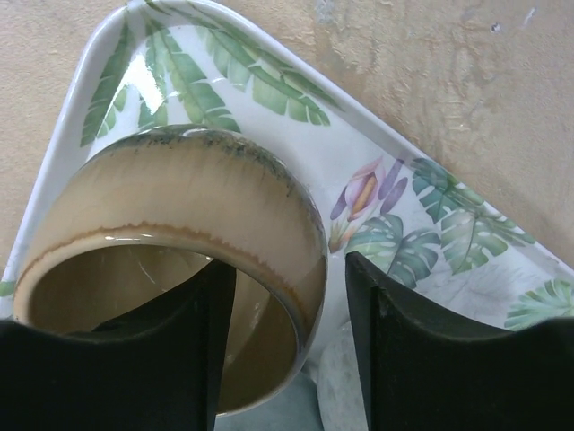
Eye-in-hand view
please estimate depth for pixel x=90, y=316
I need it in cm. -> 12.8 cm
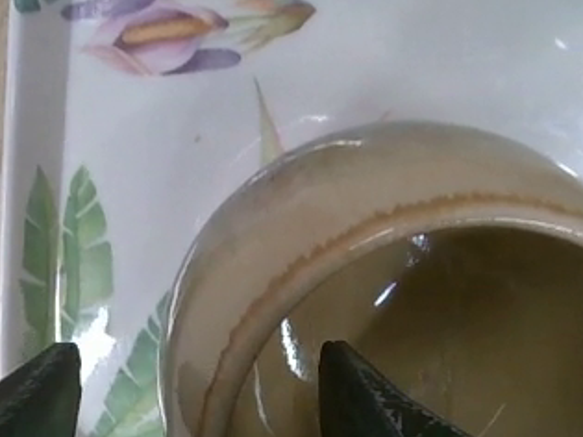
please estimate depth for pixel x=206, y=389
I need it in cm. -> 11.0 cm
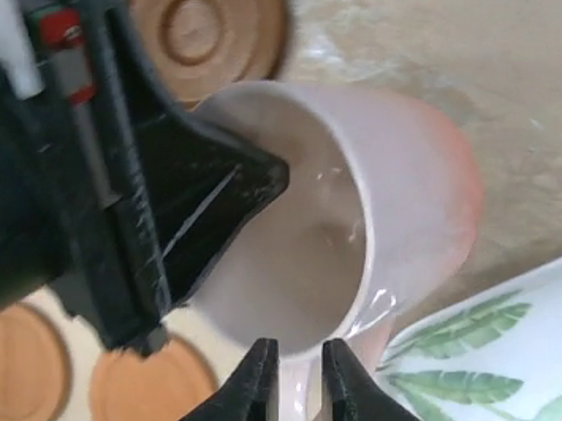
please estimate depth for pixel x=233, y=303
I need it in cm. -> 21.9 cm
